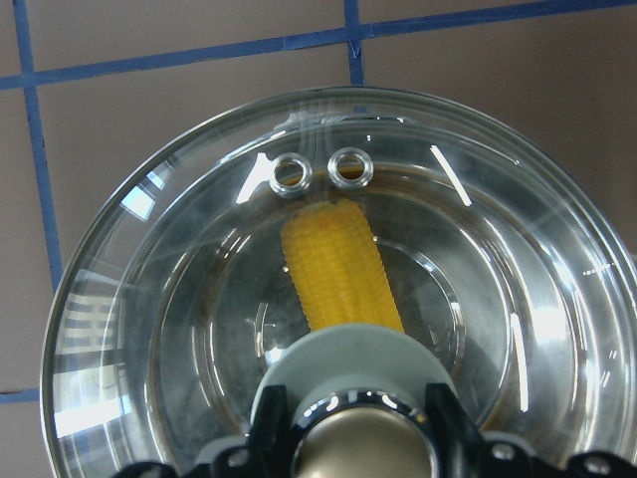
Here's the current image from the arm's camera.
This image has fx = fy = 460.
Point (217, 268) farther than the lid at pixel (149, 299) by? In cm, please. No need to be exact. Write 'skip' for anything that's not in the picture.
~3 centimeters

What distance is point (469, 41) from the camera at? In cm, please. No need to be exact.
~32 centimeters

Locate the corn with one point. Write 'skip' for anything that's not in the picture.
(333, 268)

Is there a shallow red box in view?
no

